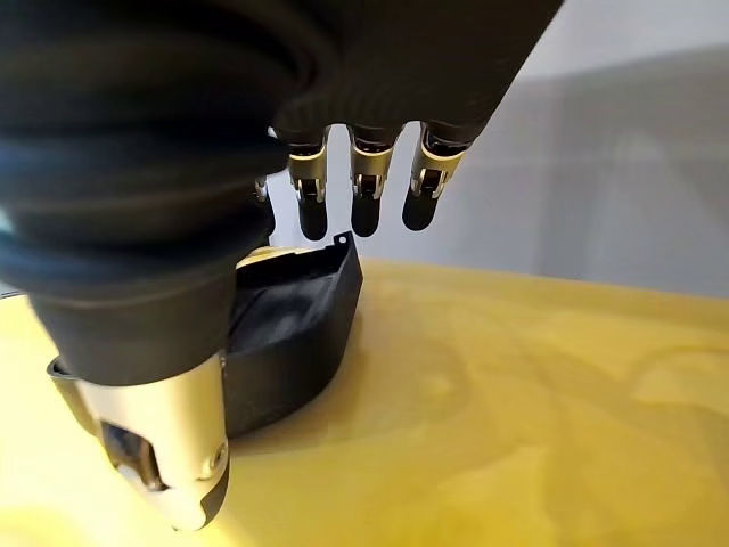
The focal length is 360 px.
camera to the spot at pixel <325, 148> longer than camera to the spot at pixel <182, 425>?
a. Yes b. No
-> a
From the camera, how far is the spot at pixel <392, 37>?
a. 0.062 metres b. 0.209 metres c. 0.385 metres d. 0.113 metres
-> a
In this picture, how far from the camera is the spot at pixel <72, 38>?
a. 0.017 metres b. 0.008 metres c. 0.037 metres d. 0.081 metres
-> c
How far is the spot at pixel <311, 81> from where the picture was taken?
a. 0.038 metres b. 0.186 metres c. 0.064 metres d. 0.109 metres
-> c
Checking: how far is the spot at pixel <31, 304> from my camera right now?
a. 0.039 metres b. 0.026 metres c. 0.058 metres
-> c
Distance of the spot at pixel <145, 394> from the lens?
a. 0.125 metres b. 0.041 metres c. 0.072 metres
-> c
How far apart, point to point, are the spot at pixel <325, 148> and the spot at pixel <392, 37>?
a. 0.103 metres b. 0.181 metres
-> a
